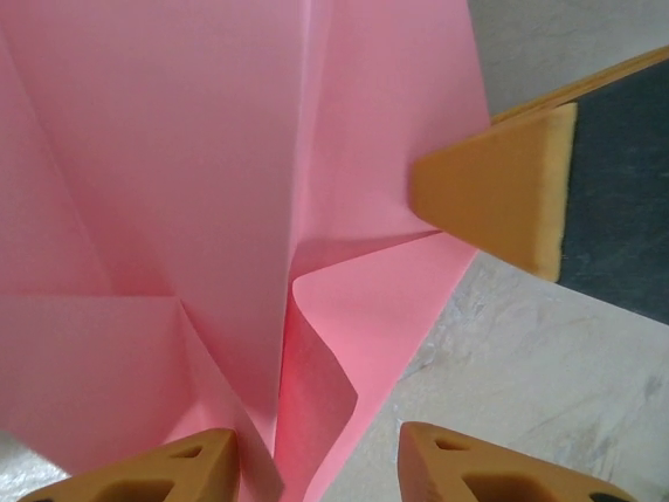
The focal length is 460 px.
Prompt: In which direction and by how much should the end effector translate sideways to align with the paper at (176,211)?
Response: 30 millimeters to the left to line up with the paper at (176,211).

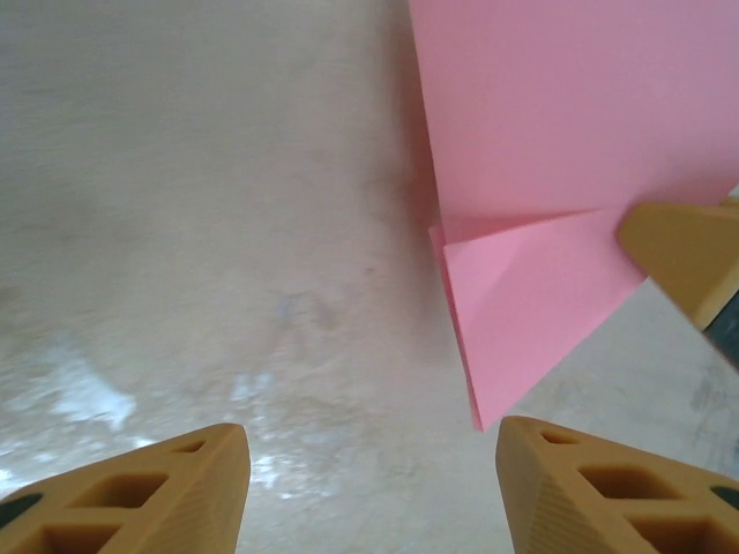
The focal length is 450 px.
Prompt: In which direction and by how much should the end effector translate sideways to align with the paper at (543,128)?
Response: 61 millimeters to the right to line up with the paper at (543,128).

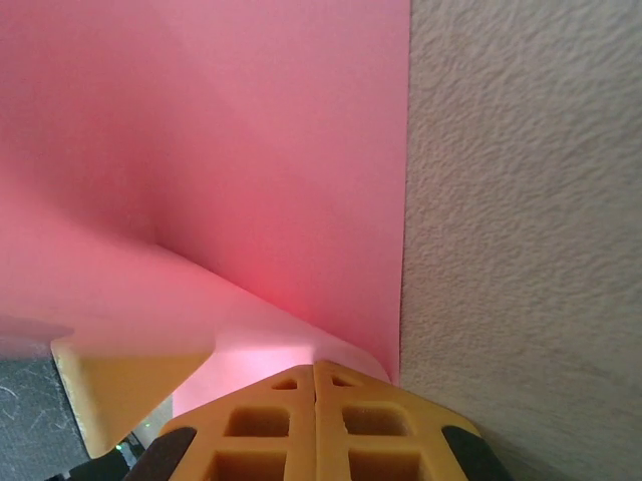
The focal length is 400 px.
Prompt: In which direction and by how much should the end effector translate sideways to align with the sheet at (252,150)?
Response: 13 millimeters to the left to line up with the sheet at (252,150).

